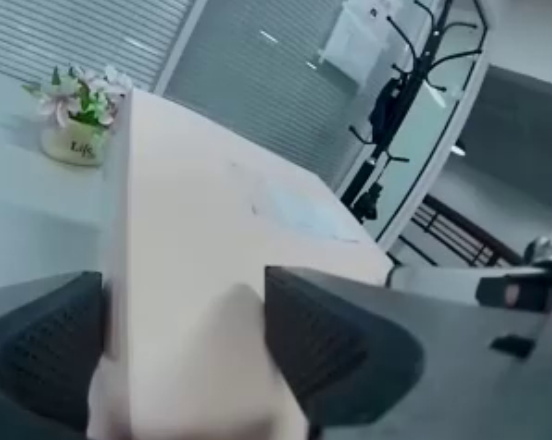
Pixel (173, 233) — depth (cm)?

10.5 centimeters

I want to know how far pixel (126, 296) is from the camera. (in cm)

8.2 centimeters

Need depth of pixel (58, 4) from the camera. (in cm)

40.9 centimeters

